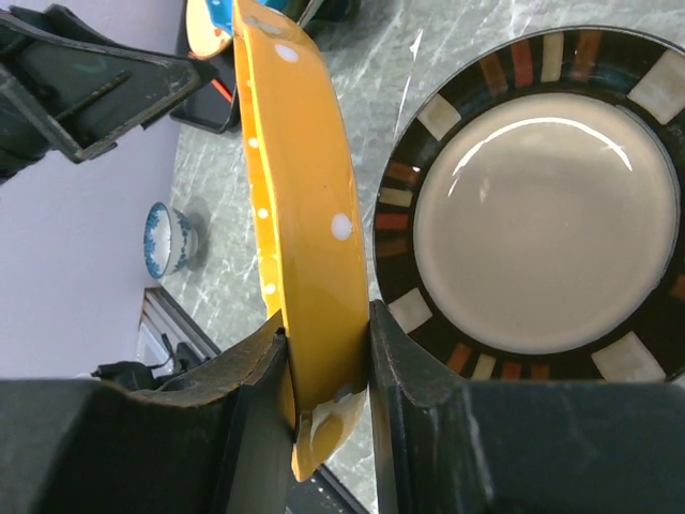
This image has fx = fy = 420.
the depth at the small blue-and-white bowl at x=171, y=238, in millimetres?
609 millimetres.

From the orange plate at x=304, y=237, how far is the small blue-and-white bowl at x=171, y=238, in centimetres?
56.3 centimetres.

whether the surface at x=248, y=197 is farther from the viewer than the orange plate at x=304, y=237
Yes.

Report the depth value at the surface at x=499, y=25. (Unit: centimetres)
31.2 centimetres.

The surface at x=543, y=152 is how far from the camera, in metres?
0.255 metres.

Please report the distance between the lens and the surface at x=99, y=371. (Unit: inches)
21.0 inches.

